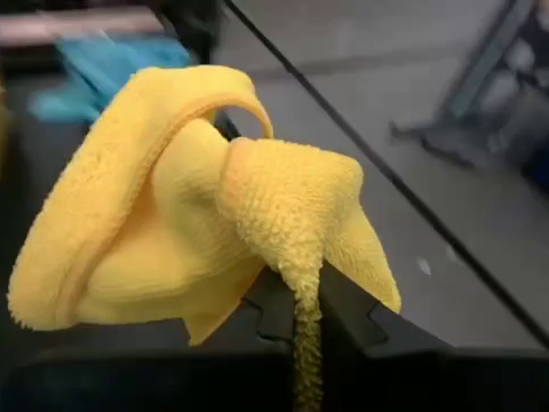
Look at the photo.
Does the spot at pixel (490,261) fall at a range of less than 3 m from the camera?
yes
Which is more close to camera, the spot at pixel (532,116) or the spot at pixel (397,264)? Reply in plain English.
The nearer one is the spot at pixel (397,264).
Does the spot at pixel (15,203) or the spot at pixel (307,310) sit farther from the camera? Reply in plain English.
The spot at pixel (15,203) is further away.
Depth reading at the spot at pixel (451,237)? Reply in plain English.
The depth is 1.66 m.
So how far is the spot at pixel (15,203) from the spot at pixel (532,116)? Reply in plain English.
~2.34 m
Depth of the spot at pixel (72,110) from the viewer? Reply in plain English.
Maybe 0.41 m.
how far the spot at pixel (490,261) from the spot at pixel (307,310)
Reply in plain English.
Straight line: 1.79 m.
